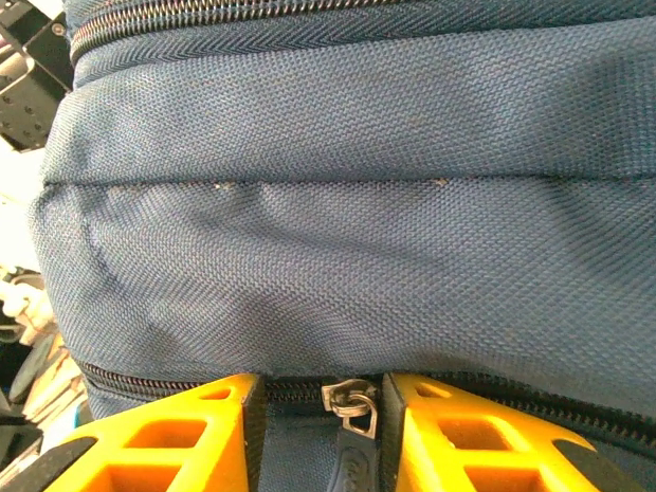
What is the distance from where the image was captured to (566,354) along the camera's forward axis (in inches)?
2.88

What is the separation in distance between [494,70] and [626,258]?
1.52 inches

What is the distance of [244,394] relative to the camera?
3.10 inches

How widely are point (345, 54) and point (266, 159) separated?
0.025 meters

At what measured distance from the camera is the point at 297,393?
9.4 centimetres

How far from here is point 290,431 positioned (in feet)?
0.320

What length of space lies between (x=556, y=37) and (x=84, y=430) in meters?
0.102

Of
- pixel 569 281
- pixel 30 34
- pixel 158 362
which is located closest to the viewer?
pixel 569 281

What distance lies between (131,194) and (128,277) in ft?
0.061

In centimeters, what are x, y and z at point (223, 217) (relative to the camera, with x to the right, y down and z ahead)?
(-2.2, -0.6, 8.6)

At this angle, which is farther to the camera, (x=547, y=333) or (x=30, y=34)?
(x=30, y=34)

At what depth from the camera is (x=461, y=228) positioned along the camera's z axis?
0.241 feet

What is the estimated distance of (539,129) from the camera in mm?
71

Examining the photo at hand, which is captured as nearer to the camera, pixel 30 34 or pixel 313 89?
pixel 313 89

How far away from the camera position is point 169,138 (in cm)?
8.7

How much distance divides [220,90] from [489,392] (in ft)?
0.281

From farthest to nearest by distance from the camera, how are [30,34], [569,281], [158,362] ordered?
[30,34]
[158,362]
[569,281]

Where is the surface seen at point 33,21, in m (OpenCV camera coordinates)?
(-0.181, -0.138, 0.249)

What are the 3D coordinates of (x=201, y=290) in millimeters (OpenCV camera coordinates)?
(-26, 9, 84)

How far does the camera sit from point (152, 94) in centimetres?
8.8

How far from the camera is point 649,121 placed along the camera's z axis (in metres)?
0.069

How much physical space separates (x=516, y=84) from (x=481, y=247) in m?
0.028
